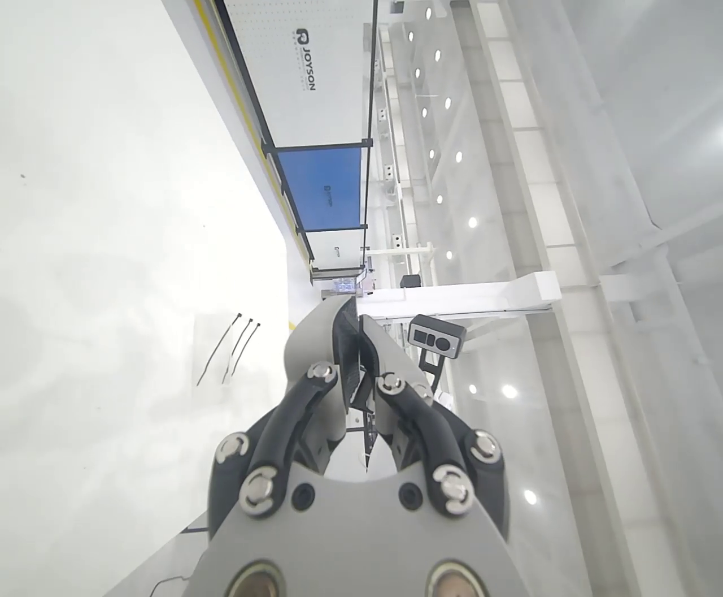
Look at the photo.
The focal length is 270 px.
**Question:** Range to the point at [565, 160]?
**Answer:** 284.1 cm.

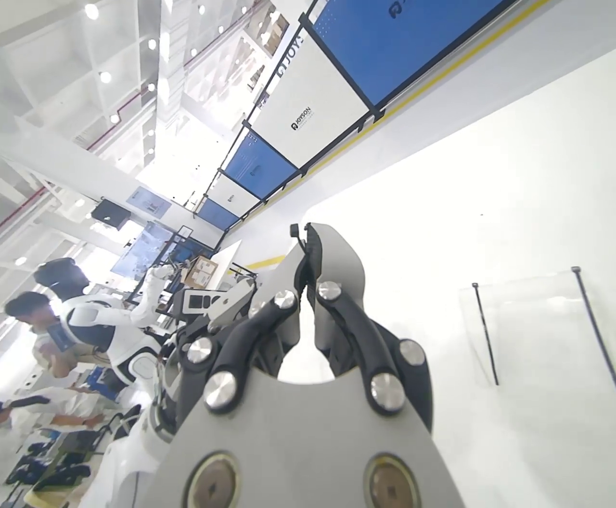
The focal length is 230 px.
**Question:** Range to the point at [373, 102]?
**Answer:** 213.8 cm.

